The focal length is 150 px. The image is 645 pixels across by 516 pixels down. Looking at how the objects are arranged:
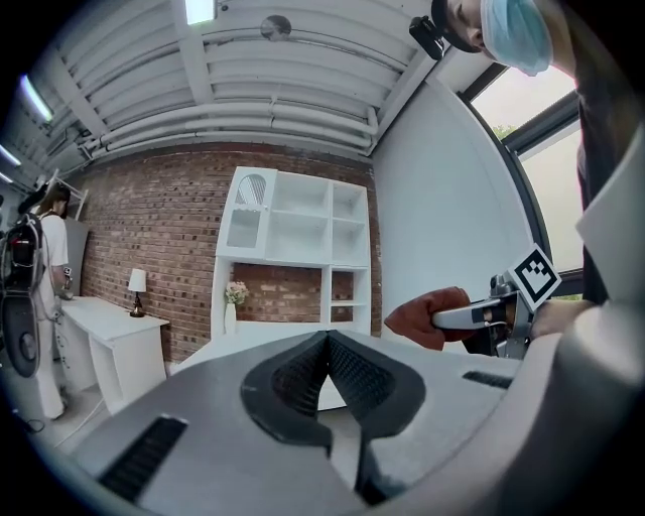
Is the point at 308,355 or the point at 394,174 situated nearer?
the point at 308,355

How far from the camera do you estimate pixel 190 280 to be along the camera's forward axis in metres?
0.99

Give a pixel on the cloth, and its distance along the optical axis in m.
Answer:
[429, 310], 0.201 m

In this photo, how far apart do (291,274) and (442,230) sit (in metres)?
1.15

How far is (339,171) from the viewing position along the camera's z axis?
1.53 m

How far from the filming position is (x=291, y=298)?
3.861ft

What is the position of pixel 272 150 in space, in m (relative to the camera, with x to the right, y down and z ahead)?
(-0.544, -1.126, 1.378)

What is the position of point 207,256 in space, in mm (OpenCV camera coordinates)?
(-947, -2, 1059)

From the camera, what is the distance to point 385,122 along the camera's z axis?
122.1 cm

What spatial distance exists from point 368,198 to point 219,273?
1.54m

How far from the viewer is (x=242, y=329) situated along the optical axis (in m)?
0.96

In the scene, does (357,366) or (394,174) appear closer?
(357,366)

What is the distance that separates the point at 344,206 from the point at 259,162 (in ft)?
3.14

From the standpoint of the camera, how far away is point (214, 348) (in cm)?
63.0

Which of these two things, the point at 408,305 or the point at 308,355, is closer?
the point at 308,355

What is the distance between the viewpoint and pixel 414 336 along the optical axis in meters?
0.20

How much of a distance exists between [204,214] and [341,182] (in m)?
1.20

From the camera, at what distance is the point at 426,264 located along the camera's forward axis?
3.172 ft
